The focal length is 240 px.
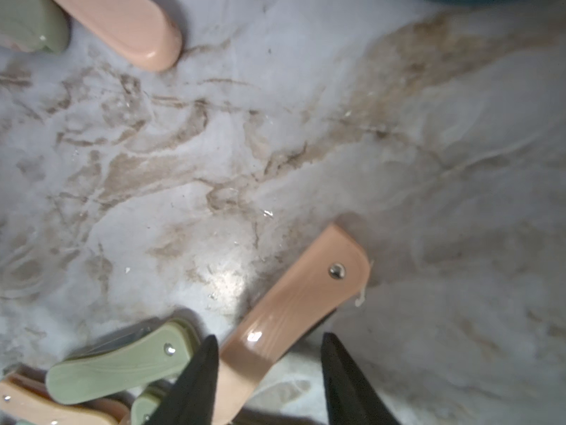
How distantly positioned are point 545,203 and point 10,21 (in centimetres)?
21.5

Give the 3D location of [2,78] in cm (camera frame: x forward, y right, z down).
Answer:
(11.4, -14.4, -6.4)

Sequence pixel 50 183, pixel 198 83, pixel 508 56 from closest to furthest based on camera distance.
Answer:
1. pixel 508 56
2. pixel 198 83
3. pixel 50 183

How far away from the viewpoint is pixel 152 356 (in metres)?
0.11

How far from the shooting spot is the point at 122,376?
111mm

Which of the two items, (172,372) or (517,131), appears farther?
(172,372)

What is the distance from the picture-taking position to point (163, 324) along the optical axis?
104 millimetres

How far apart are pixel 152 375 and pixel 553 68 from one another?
0.586ft

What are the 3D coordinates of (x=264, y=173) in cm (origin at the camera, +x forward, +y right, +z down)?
(9.3, -0.8, -1.4)

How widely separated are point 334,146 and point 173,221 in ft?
0.24

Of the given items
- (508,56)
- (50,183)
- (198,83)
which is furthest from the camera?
(50,183)

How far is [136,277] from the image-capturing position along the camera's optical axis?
0.11 metres

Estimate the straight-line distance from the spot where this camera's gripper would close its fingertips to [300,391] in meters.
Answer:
0.03

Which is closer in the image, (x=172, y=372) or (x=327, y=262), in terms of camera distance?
(x=327, y=262)

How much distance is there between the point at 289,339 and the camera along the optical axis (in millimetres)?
88

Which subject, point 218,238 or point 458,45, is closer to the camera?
point 458,45

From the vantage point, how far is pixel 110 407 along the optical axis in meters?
0.12

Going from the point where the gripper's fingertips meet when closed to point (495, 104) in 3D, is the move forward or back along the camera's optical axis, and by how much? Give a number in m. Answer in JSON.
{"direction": "back", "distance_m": 0.020}

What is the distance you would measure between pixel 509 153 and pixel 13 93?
214mm

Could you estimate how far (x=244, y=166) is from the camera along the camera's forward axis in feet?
0.31

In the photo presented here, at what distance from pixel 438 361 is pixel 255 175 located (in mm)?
93

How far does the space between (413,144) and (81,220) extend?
15.2 cm

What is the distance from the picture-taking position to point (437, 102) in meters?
0.08

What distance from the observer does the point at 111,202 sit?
11.0cm

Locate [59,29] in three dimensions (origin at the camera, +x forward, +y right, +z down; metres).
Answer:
(0.098, -0.098, -0.074)

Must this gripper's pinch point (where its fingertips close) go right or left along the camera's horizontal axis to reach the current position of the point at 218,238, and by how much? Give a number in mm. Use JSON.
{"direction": "left", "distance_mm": 23}

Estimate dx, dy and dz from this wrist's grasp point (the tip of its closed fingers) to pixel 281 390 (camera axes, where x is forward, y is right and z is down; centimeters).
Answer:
(0.9, 0.4, 2.3)
